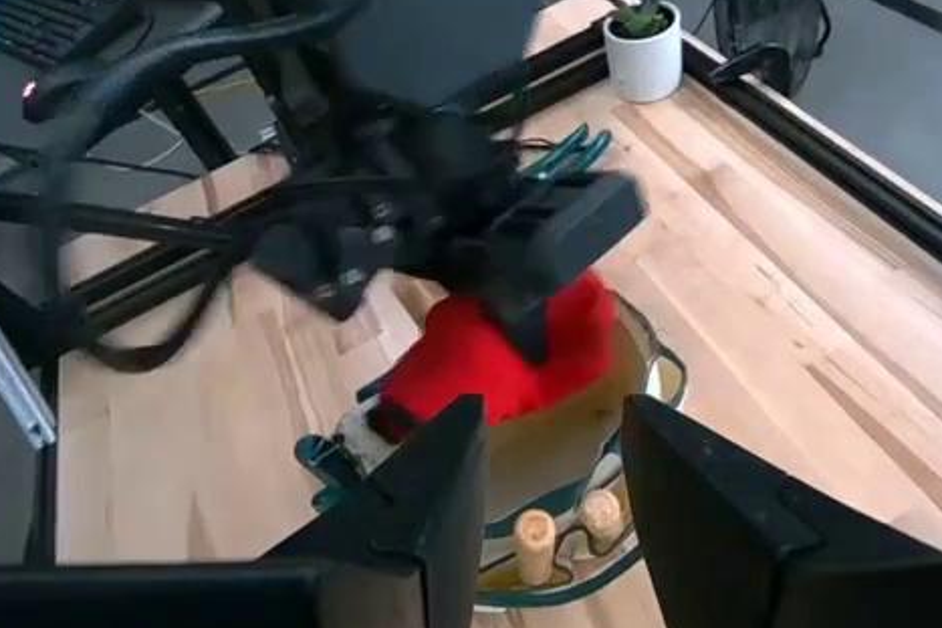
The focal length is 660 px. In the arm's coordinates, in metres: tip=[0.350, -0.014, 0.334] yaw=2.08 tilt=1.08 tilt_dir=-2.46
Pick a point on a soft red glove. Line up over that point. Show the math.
Soft red glove: at (460, 362)
Where the gripper would land: below the picture
Error right in the picture ≈ -0.072 m
Error up in the picture ≈ 0.111 m
Picture right, in the arm's axes = (cos(yaw), sin(yaw)) = (cos(2.08), sin(2.08)) = (-0.487, 0.873)
Picture up, in the arm's axes = (-sin(yaw), cos(yaw)) = (-0.873, -0.487)
Move = error right · picture right + error up · picture up = -0.072 · (-0.487, 0.873) + 0.111 · (-0.873, -0.487) = (-0.062, -0.117) m
New position = tip + move = (0.350, -0.014) + (-0.062, -0.117) = (0.288, -0.131) m
Length of the move = √((-0.062)² + (-0.117)²) = 0.132 m
Lined up already (within 0.02 m)? 0.132 ≥ 0.02, so no
